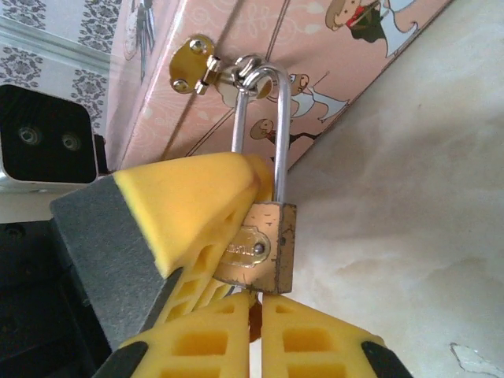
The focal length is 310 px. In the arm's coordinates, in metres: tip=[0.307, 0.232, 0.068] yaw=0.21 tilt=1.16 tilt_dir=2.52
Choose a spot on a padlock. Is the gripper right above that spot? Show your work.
Padlock: at (264, 244)
Going straight down, the gripper lands at: (373, 302)
Error right in the picture ≈ 0.010 m, after correcting for the viewing angle (in raw pixels, the point is left of the landing spot)
Error up in the picture ≈ 0.018 m
Picture right, in the arm's axes = (cos(yaw), sin(yaw)) = (cos(0.21), sin(0.21)) = (0.978, 0.208)
Picture up, in the arm's axes = (-sin(yaw), cos(yaw)) = (-0.208, 0.978)
Move = error right · picture right + error up · picture up = 0.010 · (0.978, 0.208) + 0.018 · (-0.208, 0.978) = (0.006, 0.020) m
Goal = tip + move = (0.307, 0.232) + (0.006, 0.020) = (0.313, 0.252) m
Length of the move = √(0.006² + 0.020²) = 0.021 m
Lined up (within 0.02 m)? 0.021 ≥ 0.02, so no
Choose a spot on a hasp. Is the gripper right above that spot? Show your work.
Hasp: at (193, 63)
Going straight down, the gripper lands at: (373, 302)
Error right in the picture ≈ 0.000 m
Error up in the picture ≈ 0.079 m
Picture right, in the arm's axes = (cos(yaw), sin(yaw)) = (cos(0.21), sin(0.21)) = (0.978, 0.208)
Picture up, in the arm's axes = (-sin(yaw), cos(yaw)) = (-0.208, 0.978)
Move = error right · picture right + error up · picture up = 0.000 · (0.978, 0.208) + 0.079 · (-0.208, 0.978) = (-0.016, 0.077) m
Goal = tip + move = (0.307, 0.232) + (-0.016, 0.077) = (0.291, 0.309) m
Length of the move = √((-0.016)² + 0.077²) = 0.079 m
Lined up (within 0.02 m)? 0.079 ≥ 0.02, so no
